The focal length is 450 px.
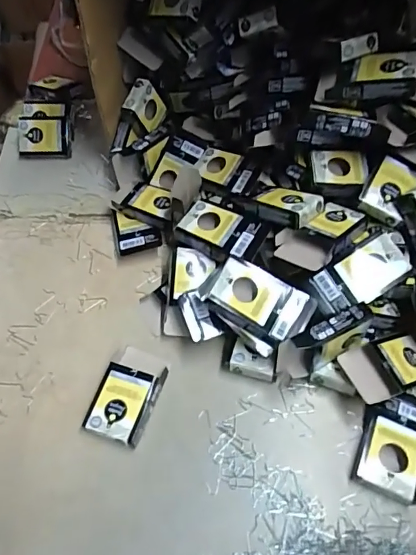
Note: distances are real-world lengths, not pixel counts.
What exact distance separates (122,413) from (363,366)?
24.4 centimetres

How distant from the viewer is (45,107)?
679mm

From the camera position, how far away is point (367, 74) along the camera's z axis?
0.466m

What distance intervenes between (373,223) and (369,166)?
2.59 inches

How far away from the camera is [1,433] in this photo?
46.1cm

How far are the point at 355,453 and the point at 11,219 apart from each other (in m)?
0.516

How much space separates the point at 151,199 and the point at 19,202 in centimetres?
20.5

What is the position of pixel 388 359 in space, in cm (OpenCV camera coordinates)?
(17.7, 8.1, 44.7)

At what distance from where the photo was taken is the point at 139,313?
53.4cm

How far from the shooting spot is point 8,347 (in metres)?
0.511

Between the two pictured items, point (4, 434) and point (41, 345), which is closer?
point (4, 434)

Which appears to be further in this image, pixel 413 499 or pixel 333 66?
pixel 333 66

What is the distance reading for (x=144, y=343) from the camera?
0.507 metres

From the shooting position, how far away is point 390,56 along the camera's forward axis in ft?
1.527

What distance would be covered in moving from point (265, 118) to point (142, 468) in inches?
15.94

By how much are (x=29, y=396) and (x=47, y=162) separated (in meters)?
0.368

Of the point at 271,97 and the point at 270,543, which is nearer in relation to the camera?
the point at 270,543

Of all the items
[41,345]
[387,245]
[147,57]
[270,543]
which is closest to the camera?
[270,543]

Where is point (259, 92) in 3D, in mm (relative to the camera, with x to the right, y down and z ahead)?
(59, -212, 523)

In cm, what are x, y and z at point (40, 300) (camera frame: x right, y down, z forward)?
(-20.3, 2.8, 54.7)

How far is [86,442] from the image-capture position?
44.8 cm

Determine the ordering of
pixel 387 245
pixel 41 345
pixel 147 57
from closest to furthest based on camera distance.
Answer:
pixel 387 245 → pixel 41 345 → pixel 147 57

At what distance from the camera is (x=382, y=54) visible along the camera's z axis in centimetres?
47.0
